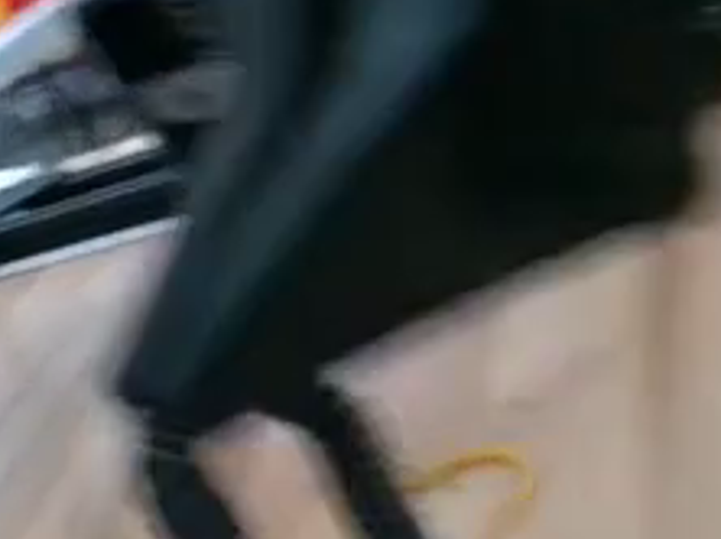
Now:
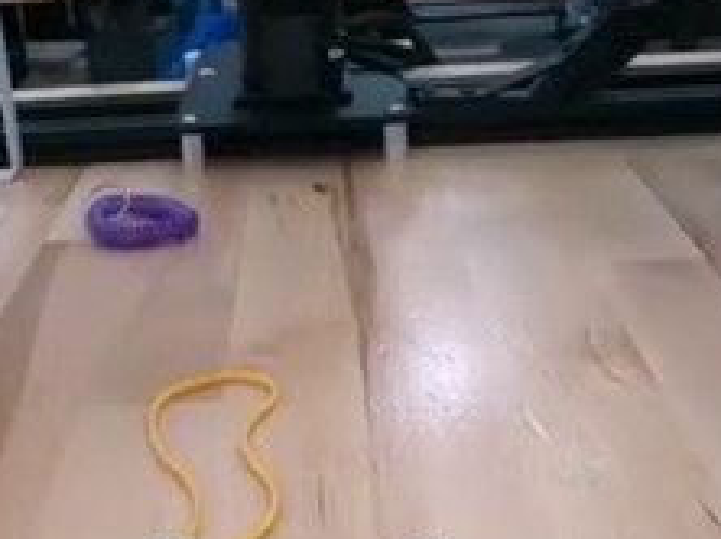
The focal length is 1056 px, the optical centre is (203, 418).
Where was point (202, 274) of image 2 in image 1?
hidden
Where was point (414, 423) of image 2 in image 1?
[717, 507]
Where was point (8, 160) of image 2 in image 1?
hidden
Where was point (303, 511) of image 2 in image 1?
out of view
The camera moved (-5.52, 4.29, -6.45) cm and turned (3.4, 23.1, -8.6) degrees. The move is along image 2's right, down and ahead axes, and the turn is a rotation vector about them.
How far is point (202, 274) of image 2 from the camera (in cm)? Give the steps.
Same point in image 1: hidden, so can't triangulate
Depth ≈ 43.9 cm
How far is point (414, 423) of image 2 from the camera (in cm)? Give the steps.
Same point in image 1: (717, 507)
Lens distortion: small
With the camera's turn undone = (717, 507) rotated by (-3.4, -23.1, 8.6) degrees = (238, 598)
Parallax in x = 238 - 414 = -176 px
Pixels from centre = 238 - 203 = 35 px
Depth = (focal length * move right - pixels from centre * move ahead) / parallax = (1056 * (-5.52) - 35 * (-6.45)) / (-176) = (-5829.12 - (-225.75)) / (-176) = -5603.37 / (-176) = 31.8 cm
